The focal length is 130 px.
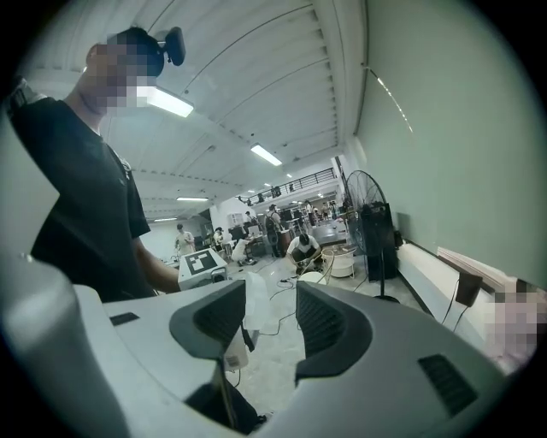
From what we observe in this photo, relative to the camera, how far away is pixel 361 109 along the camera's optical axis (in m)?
1.543

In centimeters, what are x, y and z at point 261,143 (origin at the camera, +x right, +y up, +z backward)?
(-25.4, 169.4, -272.5)

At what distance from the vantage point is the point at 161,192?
3411 mm

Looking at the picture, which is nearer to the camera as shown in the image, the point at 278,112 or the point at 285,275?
the point at 278,112

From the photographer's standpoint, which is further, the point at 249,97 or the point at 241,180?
the point at 241,180

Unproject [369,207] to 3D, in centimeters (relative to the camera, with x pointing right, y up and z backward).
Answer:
(89.0, 8.7, -101.3)

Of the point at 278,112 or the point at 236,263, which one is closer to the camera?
the point at 278,112

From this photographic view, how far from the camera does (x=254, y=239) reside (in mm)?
4987

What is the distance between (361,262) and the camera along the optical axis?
2221mm

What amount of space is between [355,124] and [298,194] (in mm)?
3232

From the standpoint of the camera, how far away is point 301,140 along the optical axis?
2968mm

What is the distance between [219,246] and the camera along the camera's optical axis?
4.732 m

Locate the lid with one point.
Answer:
[249, 300]

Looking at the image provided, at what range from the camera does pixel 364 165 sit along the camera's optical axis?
2480 mm

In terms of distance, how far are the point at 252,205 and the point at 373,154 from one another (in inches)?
172.66

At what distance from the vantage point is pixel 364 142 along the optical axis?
2108mm

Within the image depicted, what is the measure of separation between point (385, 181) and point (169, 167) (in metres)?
4.474

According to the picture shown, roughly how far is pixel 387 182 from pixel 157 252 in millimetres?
7224
